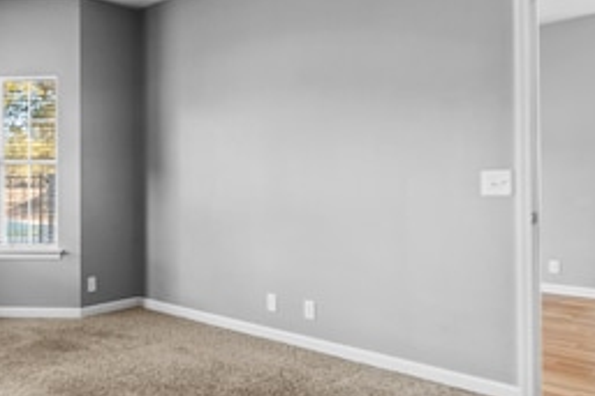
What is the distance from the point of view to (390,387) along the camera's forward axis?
146 inches

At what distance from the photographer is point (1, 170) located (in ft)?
16.1

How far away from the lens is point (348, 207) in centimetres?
427

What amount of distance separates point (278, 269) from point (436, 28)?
1.97 metres

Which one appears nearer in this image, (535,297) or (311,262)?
(535,297)

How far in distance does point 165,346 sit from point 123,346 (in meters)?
0.30

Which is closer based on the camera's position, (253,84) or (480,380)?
(480,380)

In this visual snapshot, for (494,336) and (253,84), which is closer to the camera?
(494,336)

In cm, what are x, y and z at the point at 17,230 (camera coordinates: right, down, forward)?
(-248, 29, 497)

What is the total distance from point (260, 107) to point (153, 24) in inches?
61.7

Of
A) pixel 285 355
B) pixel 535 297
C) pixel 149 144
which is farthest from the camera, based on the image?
pixel 149 144

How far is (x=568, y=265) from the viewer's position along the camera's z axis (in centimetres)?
727

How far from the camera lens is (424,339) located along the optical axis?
3931 millimetres

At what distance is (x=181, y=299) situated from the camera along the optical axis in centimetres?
529

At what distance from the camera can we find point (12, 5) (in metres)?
4.89

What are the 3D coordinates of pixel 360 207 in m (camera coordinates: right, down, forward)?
(0.36, 0.06, 4.21)

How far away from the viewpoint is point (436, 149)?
3880 mm

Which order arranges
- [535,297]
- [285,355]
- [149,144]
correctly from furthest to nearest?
1. [149,144]
2. [285,355]
3. [535,297]

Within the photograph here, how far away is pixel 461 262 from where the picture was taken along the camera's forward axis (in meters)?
3.79

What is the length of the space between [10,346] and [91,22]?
286 cm

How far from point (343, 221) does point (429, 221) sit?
0.60 meters

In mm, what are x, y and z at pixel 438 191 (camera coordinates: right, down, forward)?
(775, -44, 3875)

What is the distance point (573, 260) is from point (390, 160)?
3988 mm
